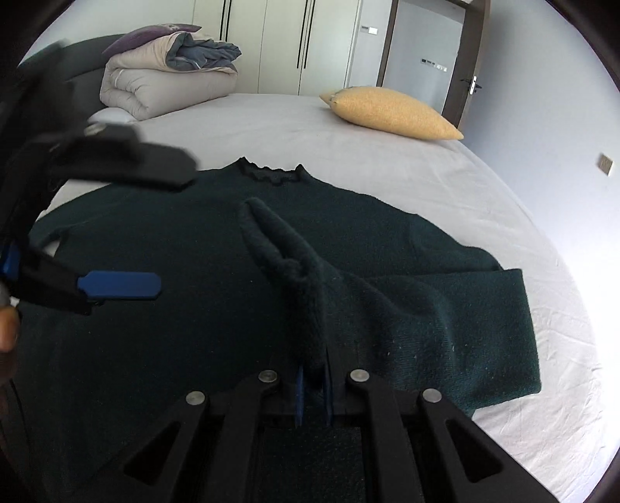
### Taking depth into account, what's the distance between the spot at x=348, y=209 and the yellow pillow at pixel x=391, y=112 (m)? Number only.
0.489

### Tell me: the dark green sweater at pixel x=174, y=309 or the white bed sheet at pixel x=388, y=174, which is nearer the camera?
dark green sweater

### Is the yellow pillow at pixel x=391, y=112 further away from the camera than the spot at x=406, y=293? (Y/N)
Y

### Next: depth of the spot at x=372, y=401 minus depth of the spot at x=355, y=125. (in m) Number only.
-0.565

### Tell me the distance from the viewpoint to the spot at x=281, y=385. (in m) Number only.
0.079

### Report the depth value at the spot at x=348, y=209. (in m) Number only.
0.283

